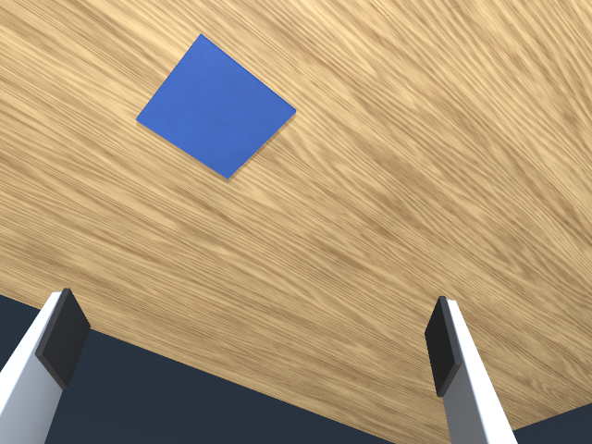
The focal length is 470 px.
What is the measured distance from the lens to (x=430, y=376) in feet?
1.815

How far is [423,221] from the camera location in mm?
376

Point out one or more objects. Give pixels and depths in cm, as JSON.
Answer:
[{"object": "tile", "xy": [215, 109], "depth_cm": 30.1}]

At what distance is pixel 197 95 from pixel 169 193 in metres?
0.090

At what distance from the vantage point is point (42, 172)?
0.339 m

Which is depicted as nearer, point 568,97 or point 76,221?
point 568,97

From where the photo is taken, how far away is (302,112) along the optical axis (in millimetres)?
306

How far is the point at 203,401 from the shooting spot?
257.3 cm

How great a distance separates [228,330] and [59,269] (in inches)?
6.72

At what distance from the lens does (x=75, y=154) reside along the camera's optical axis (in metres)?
0.328

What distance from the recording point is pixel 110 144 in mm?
323

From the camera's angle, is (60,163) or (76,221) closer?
(60,163)

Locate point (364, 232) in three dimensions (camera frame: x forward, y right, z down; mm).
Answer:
(385, 57, 9)

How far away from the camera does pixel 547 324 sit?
48.0cm

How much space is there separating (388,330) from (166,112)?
12.47 inches

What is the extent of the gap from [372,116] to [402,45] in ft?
0.161

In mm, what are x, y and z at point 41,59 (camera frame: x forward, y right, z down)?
(280, -153, -98)

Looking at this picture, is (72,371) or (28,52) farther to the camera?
(28,52)
